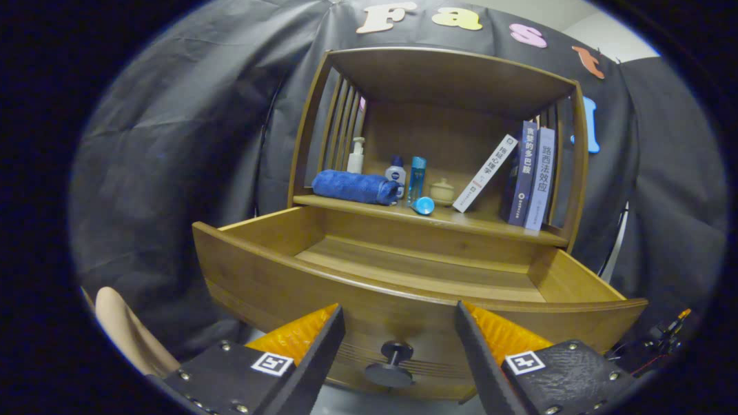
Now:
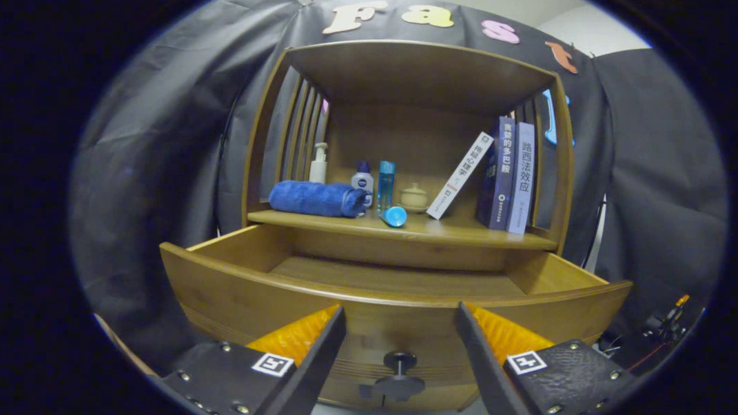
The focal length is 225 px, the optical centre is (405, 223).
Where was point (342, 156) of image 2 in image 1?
[378, 150]
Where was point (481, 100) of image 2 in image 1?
[507, 104]
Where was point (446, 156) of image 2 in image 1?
[474, 155]
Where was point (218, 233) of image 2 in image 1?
[255, 214]
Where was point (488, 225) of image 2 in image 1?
[507, 220]
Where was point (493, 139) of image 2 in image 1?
[517, 142]
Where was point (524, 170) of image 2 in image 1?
[543, 172]
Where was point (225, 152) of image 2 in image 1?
[267, 142]
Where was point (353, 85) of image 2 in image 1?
[390, 86]
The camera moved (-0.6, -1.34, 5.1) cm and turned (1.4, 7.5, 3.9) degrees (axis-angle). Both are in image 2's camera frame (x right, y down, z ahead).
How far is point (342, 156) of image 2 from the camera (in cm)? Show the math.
Same point in image 1: (378, 150)
Lens distortion: too large to triangulate
Depth by eye ≈ 63.0 cm
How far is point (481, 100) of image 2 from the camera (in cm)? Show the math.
Same point in image 1: (507, 104)
Lens distortion: too large to triangulate
Depth by eye ≈ 48.1 cm
